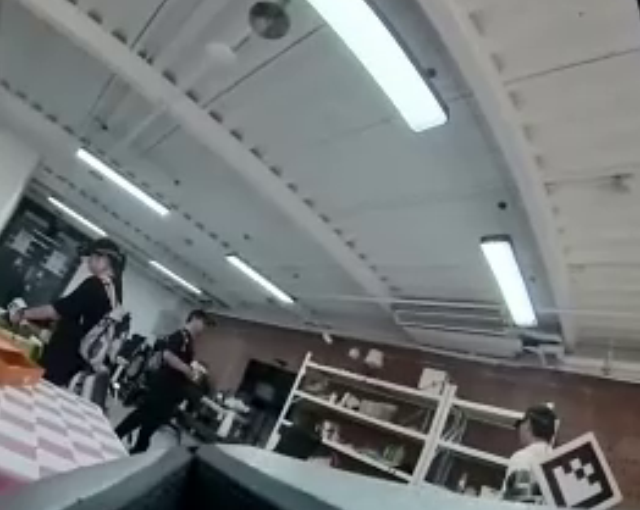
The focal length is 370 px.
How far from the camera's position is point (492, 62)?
183.8cm

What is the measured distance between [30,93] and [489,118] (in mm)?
4453

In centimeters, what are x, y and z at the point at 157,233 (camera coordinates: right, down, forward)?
(-246.4, -35.9, 530.1)

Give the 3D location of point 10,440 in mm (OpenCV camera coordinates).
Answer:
(-525, 348, 457)

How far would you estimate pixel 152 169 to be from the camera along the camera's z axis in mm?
4037

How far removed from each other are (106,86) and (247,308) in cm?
385.9

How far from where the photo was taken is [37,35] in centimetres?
233.8

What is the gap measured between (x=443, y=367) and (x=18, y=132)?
6.336 m

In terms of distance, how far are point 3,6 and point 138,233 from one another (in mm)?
3724

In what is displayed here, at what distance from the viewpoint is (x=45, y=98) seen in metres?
3.211

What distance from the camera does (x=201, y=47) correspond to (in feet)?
7.458

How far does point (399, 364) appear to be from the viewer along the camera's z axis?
16.107 ft

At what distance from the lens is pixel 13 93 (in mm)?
3194

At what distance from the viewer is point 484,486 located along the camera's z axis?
11.031 feet

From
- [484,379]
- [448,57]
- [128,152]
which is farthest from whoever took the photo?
[484,379]

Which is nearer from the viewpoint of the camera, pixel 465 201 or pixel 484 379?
pixel 465 201

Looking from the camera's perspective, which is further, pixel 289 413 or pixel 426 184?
pixel 289 413

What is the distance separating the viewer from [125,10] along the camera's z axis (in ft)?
6.750

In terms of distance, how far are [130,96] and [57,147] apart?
185.2 centimetres

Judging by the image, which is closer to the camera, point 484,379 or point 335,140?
point 335,140

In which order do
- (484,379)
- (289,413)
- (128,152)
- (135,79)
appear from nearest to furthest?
(135,79), (128,152), (484,379), (289,413)

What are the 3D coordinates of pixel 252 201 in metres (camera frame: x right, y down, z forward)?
(-0.702, -0.586, 3.952)

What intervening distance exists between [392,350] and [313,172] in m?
2.892
